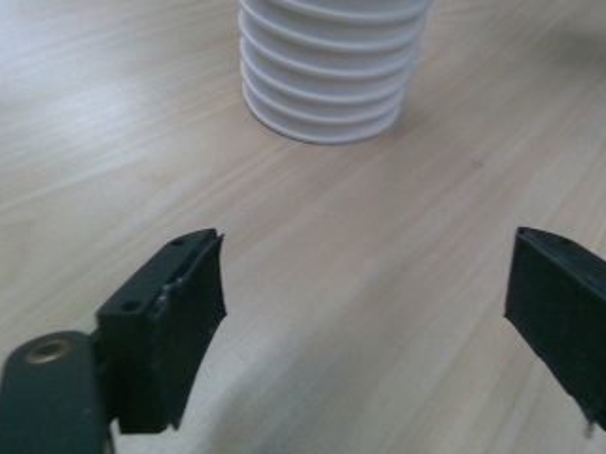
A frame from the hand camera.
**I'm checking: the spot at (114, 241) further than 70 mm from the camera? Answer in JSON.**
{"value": true}

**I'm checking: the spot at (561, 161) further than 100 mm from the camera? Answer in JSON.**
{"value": true}

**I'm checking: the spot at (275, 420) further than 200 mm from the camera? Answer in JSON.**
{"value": false}

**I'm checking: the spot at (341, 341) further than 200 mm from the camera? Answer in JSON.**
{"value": false}

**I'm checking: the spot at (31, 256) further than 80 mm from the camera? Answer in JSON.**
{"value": true}

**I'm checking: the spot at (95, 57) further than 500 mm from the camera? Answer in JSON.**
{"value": false}

